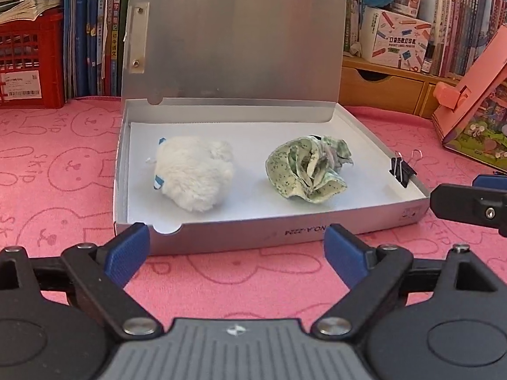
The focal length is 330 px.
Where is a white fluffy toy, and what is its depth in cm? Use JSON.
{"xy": [191, 175], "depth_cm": 26.8}
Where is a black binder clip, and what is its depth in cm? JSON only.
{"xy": [402, 171], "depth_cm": 33.4}
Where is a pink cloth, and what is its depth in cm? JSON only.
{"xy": [1, 183], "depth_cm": 26.7}
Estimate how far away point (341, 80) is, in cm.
51.6
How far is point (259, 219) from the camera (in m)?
0.235
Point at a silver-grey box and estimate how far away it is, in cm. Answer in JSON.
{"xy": [269, 234], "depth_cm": 24.6}
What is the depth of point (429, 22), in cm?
50.4
